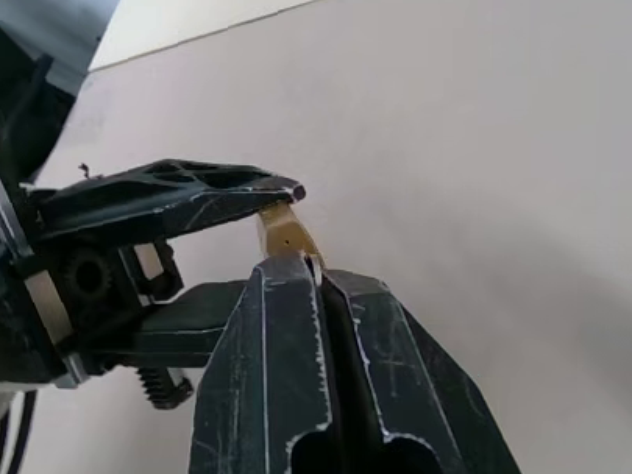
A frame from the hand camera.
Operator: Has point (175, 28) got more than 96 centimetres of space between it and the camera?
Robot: No.
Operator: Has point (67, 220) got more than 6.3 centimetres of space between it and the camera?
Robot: Yes.
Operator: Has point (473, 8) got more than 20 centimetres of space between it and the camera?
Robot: Yes.
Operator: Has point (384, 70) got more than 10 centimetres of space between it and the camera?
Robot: Yes.
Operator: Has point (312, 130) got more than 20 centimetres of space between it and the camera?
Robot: Yes.
